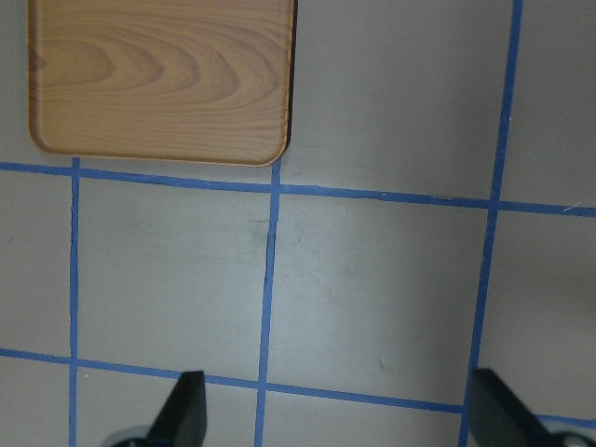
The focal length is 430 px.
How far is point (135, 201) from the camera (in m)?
0.510
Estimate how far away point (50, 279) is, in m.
0.532
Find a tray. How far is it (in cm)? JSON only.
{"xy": [159, 75], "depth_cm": 48.7}
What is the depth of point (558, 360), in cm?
48.0
